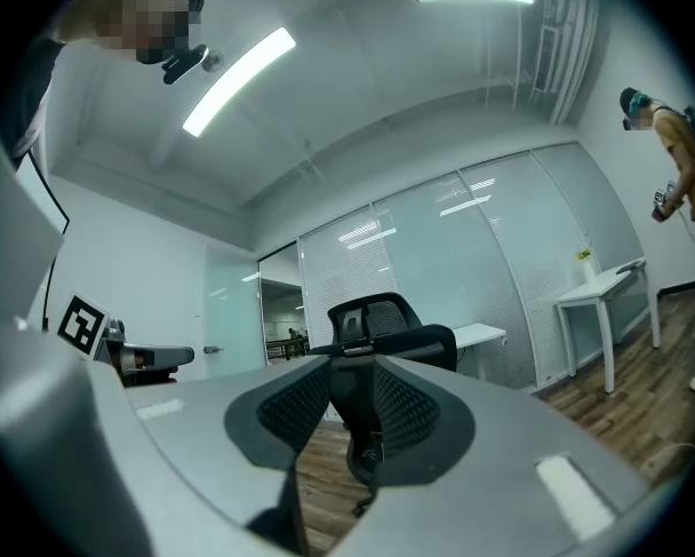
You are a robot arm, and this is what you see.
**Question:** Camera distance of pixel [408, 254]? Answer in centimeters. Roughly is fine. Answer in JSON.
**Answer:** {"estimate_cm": 165}

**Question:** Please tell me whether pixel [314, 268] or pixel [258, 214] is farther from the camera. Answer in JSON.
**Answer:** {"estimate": "pixel [258, 214]"}

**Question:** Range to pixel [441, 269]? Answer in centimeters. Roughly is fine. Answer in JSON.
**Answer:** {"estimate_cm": 149}

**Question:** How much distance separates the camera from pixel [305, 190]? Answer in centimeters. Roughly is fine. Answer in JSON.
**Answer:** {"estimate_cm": 241}

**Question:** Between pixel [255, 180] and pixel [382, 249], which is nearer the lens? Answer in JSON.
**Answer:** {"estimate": "pixel [382, 249]"}

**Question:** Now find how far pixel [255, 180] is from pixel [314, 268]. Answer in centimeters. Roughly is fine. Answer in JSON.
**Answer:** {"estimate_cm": 174}

